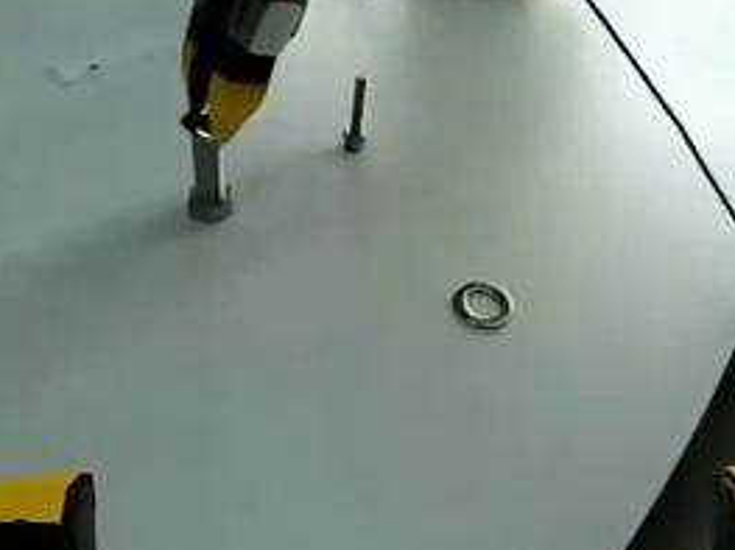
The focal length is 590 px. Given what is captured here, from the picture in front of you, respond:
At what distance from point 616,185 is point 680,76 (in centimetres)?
36.7

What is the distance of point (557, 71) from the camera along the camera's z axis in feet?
2.019

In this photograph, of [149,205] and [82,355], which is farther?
[149,205]

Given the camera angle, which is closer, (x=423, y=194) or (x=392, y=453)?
(x=392, y=453)

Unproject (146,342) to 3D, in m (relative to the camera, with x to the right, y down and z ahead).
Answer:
(-0.113, 0.036, 0.289)

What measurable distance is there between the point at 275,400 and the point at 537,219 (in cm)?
22.8

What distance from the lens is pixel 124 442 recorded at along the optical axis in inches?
9.66

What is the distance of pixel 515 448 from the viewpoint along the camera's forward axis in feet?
0.873

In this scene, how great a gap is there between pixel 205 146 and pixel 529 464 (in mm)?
249

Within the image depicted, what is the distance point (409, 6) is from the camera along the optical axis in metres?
0.729

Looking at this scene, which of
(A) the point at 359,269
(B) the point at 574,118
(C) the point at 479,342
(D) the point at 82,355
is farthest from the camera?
(B) the point at 574,118

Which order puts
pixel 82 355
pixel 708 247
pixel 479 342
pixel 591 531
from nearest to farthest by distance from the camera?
pixel 591 531 → pixel 82 355 → pixel 479 342 → pixel 708 247

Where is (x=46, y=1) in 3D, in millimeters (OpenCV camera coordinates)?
(-449, -366, 666)

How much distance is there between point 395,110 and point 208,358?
0.979 ft

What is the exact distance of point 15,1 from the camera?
2.187 ft

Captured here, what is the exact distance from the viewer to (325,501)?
0.784ft

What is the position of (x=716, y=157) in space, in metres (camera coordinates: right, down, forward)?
(0.350, -0.112, 0.512)

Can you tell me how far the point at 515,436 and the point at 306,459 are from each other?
0.326 ft

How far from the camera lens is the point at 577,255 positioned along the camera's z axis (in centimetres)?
37.5

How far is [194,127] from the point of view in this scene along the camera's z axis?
1.086 feet

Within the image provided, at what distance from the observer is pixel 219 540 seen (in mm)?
219

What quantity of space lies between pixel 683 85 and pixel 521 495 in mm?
624
